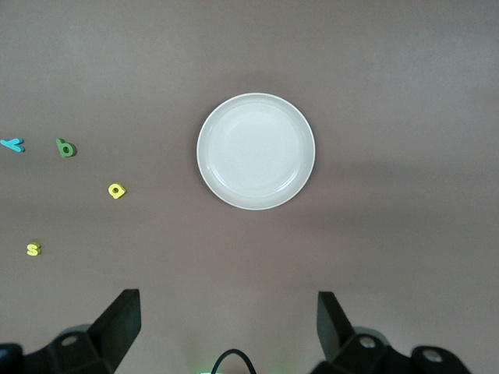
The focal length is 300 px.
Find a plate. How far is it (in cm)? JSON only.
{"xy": [255, 140], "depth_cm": 51.8}
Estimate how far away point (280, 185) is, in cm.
53.8
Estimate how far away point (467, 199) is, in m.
0.553
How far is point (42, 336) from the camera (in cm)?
63.9
